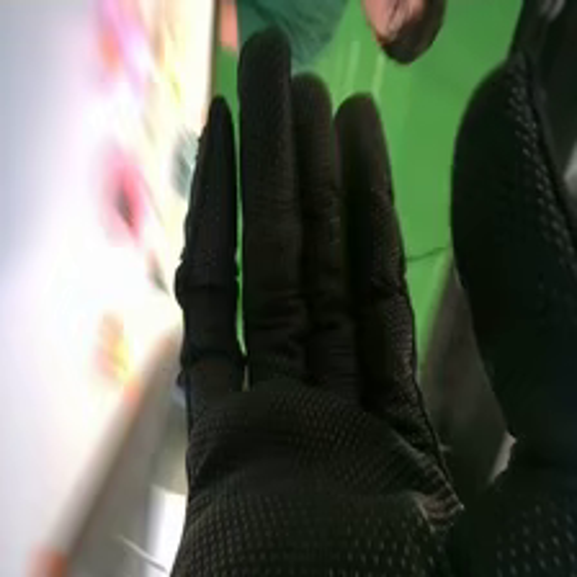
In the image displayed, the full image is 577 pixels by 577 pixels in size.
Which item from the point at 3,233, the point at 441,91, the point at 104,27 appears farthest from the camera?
the point at 441,91

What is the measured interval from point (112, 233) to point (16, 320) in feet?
0.294

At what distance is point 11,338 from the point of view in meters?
0.152

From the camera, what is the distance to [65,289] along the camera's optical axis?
0.189 metres

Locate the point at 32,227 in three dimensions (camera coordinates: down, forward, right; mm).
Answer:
(-18, 156, -140)

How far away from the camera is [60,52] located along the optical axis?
158 mm

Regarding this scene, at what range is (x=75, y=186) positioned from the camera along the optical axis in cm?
18.6

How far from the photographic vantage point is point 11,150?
0.137 meters

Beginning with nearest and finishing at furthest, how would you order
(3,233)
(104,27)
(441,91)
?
(3,233)
(104,27)
(441,91)

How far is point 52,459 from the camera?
0.201 meters

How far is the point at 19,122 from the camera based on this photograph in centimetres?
13.9

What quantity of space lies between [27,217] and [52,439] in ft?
0.310

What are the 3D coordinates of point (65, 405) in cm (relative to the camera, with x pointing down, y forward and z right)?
(4.8, 20.7, -16.2)

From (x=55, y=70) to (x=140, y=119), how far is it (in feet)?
0.348

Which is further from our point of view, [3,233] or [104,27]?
[104,27]

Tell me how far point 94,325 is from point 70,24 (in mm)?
125

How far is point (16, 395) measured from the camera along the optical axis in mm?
161

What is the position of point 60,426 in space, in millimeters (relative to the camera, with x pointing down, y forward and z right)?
(56, 204, -163)

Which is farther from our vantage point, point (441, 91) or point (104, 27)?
point (441, 91)

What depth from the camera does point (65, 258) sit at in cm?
18.6

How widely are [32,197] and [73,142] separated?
0.034 meters

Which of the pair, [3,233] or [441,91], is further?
[441,91]

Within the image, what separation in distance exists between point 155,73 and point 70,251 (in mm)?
137
